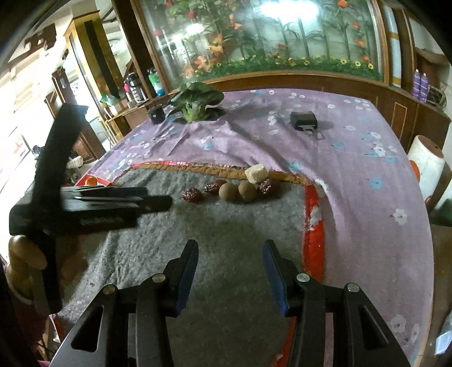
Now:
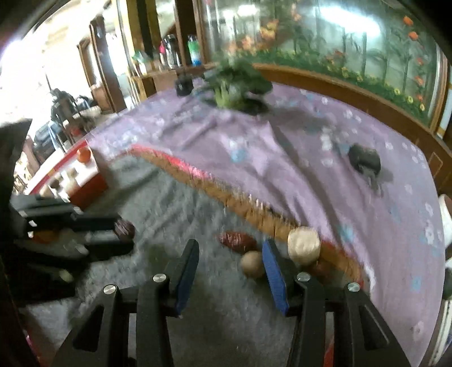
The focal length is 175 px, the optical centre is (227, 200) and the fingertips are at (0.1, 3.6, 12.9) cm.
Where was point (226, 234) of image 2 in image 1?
[207, 185]
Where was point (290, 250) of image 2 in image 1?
[248, 178]
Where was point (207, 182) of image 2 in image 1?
[191, 166]
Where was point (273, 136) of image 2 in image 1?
[230, 128]
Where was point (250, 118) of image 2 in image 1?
[212, 123]
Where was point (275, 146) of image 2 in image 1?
[232, 133]
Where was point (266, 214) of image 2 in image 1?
[232, 170]
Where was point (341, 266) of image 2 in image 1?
[287, 179]
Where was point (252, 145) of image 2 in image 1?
[215, 137]
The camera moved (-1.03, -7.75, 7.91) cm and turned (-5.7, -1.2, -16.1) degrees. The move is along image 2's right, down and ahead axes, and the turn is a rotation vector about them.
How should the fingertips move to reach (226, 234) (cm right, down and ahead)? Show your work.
Match in image 1: (207, 185)
Lens distortion: small
Corrected for the turn = (207, 185) rotated by (5.7, 1.2, 16.1) degrees = (218, 163)
Disparity in y = 163 - 234 = -71 px
Pixels from centre = 163 - 200 = -37 px
Depth = (focal length * move down - pixels from centre * move ahead) / disparity = (175 * (-7.75) - (-37) * 7.91) / (-71) = (-1356.25 - (-292.67)) / (-71) = -1063.58 / (-71) = 15.0 cm
Right of the camera = (x - centre x) * depth / focal length = (226 - 227) * 15.0 / 175 = -0.1 cm
Down from the camera = (y - centre y) * depth / focal length = (234 - 200) * 15.0 / 175 = 2.9 cm
From the fingertips = (right, down, depth) - fingertips = (-0.1, 2.9, 15.0) - (0.1, 3.6, 12.9) = (-0.2, -0.7, 2.1) cm
Between the fingers? no
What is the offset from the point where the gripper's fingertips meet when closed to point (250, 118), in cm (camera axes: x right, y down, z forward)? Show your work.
Match in image 1: (212, 123)
Lens distortion: too large to triangulate
Depth by eye ~ 28.6 cm
Right of the camera ~ 4.0 cm
Down from the camera ~ -14.6 cm
From the fingertips = (right, down, depth) - fingertips = (4.0, -14.6, 28.6) - (0.1, 3.6, 12.9) = (3.9, -18.2, 15.7) cm
Between the fingers? no
